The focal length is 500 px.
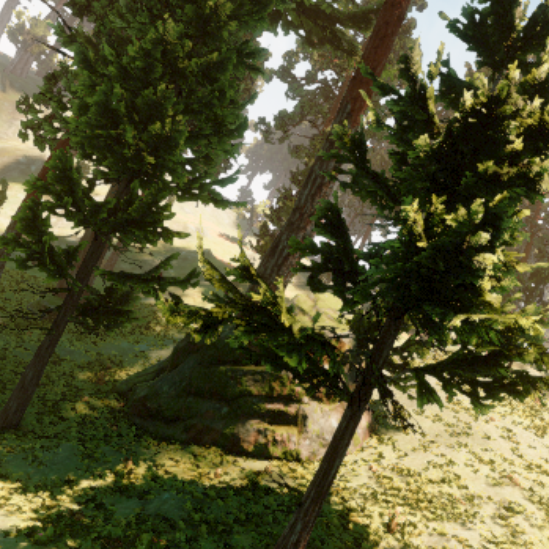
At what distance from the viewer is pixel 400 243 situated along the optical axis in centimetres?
966

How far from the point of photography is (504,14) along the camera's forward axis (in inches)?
488

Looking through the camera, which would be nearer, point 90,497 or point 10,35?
point 90,497

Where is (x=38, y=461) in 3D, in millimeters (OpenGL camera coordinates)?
(-7370, -6018, -17336)

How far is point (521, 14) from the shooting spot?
12.2 metres

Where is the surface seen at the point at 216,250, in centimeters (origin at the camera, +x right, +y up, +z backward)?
(-629, 275, -6067)

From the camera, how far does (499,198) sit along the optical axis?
873 cm

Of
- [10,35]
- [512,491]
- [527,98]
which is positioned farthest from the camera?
[10,35]

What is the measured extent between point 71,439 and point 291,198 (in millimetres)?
25934

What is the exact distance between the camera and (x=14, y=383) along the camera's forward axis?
24.1 metres

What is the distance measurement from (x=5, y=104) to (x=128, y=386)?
6235 centimetres

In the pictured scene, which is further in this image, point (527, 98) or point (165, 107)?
point (165, 107)

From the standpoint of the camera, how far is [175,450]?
1907 centimetres

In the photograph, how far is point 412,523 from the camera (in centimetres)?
1525

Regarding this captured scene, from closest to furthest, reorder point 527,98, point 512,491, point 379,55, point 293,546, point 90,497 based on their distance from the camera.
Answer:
point 527,98
point 293,546
point 90,497
point 512,491
point 379,55

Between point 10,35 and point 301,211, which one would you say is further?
point 10,35

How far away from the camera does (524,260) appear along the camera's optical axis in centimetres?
5315

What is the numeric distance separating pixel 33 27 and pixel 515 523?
3417 inches

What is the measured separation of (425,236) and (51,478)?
14.1 m

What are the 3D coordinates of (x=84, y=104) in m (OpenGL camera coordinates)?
(-6.74, 6.20, -19.62)

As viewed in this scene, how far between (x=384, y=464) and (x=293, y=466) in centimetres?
345

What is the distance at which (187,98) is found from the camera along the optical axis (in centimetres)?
1906

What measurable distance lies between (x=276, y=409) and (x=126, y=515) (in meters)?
6.79
